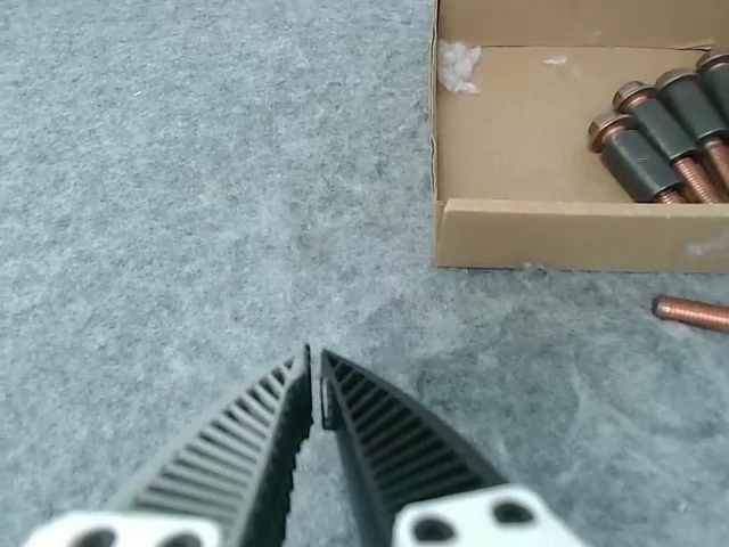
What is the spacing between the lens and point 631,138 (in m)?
0.23

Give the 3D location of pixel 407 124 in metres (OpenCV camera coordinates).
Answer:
(0.026, -0.073, 0.254)

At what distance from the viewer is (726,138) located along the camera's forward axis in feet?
0.74

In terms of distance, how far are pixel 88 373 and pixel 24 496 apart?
0.05 metres

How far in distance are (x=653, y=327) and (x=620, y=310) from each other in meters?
0.01

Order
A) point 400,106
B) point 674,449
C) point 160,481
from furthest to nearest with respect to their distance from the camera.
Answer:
point 400,106, point 674,449, point 160,481

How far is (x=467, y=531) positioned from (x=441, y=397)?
123 millimetres

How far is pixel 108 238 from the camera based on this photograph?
0.23m

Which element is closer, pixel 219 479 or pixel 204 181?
pixel 219 479

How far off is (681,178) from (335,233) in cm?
14.9

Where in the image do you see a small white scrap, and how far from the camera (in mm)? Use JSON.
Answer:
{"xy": [460, 66], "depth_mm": 263}

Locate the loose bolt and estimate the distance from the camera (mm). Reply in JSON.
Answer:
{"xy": [691, 310], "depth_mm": 193}

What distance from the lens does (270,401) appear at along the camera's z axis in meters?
0.11

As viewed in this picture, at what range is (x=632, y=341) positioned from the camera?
0.639ft

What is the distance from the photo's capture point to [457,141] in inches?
9.66

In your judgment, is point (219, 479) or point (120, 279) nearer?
point (219, 479)

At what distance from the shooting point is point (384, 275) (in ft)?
0.70

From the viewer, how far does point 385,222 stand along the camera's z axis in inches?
8.95

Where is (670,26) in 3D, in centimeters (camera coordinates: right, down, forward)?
(15.9, -12.4, 26.0)
